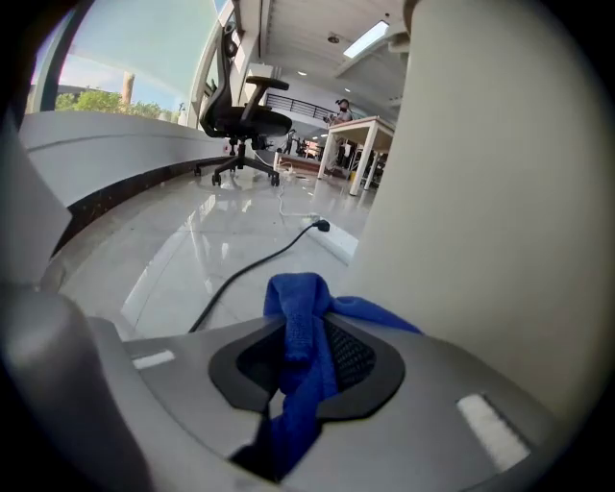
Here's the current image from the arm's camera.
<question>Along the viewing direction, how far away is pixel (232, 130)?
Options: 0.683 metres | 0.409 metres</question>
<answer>0.683 metres</answer>
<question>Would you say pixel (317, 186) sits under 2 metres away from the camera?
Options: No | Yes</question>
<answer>Yes</answer>
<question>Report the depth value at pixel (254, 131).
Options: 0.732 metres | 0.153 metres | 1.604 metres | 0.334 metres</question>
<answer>0.732 metres</answer>
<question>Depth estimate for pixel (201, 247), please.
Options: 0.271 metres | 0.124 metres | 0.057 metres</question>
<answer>0.271 metres</answer>
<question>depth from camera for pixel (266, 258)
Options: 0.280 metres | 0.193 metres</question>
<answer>0.280 metres</answer>
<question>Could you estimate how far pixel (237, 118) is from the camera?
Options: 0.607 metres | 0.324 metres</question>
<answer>0.607 metres</answer>
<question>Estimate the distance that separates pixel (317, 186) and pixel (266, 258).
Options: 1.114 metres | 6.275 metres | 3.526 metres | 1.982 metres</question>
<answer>1.114 metres</answer>
